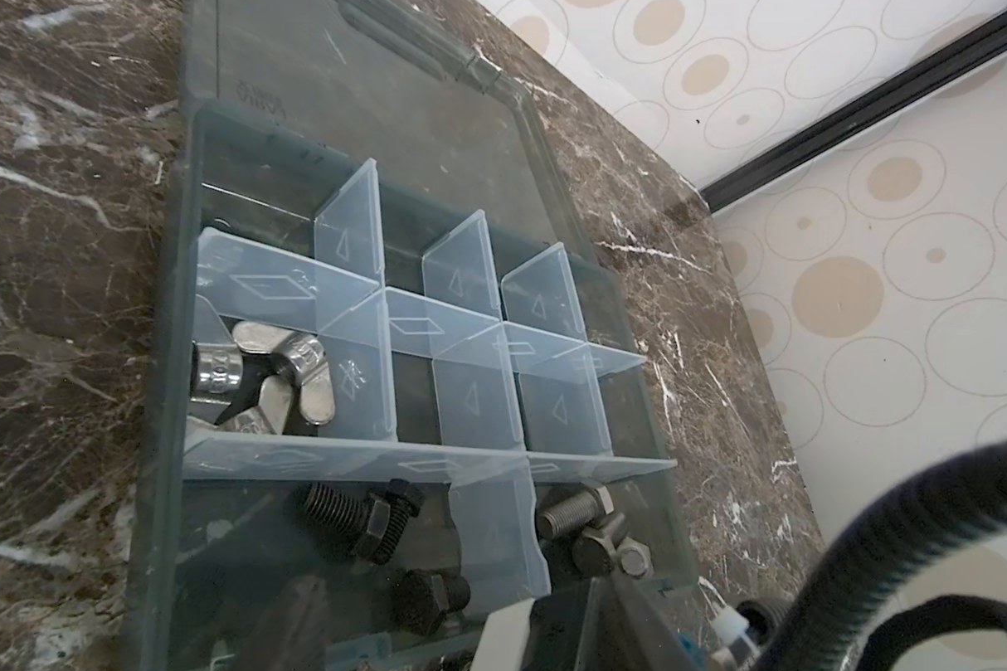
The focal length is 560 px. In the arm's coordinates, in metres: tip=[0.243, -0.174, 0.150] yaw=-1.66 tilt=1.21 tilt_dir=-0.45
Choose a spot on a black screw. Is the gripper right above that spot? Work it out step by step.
Black screw: pixel (374, 518)
Going straight down, the gripper lands at: (153, 663)
Error right in the image ≈ 0.065 m
Error up in the image ≈ 0.048 m
Image right, in the arm's axes = (cos(yaw), sin(yaw)) = (cos(-1.66), sin(-1.66)) = (-0.089, -0.996)
Image up, in the arm's axes = (-sin(yaw), cos(yaw)) = (0.996, -0.089)
Move = error right · image right + error up · image up = 0.065 · (-0.089, -0.996) + 0.048 · (0.996, -0.089) = (0.042, -0.069) m
Goal = tip + move = (0.243, -0.174) + (0.042, -0.069) = (0.285, -0.243) m
Length of the move = √(0.042² + (-0.069)²) = 0.081 m
Lined up (within 0.02 m)? 0.081 ≥ 0.02, so no
